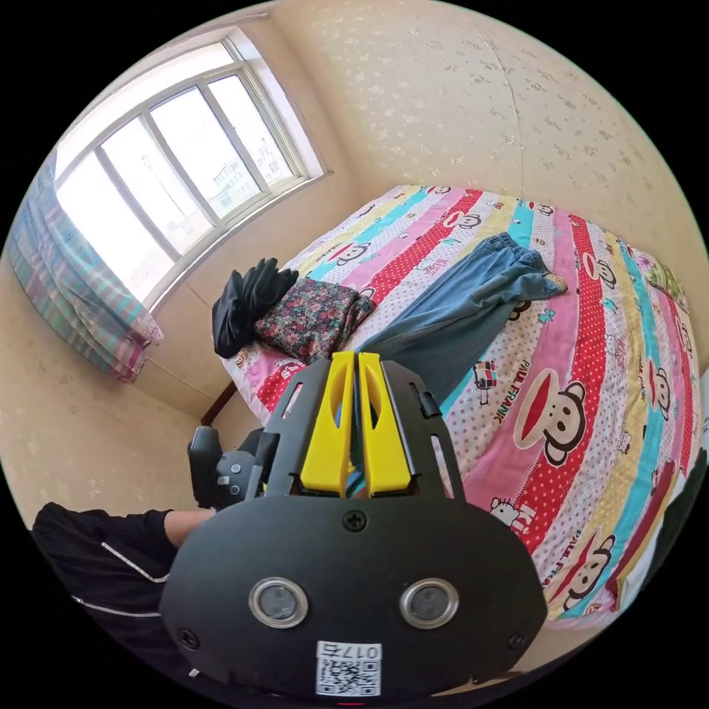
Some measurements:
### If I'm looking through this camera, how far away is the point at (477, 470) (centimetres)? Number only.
32.4

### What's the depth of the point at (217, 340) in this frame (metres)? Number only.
0.688

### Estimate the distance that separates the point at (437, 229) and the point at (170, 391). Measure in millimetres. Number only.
1894

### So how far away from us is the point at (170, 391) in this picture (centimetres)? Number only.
111.8

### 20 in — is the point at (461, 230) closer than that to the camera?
No

